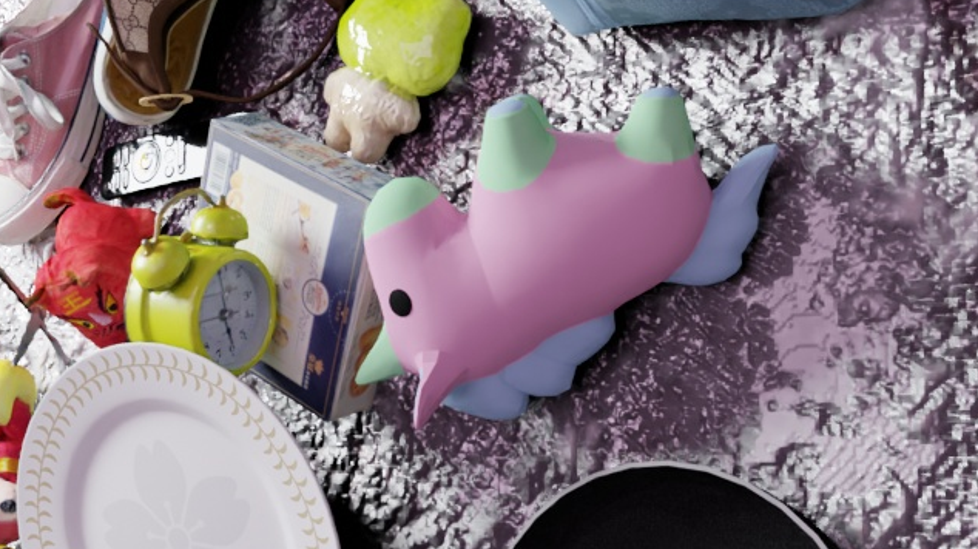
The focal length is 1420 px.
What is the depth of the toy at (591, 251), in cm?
73.8
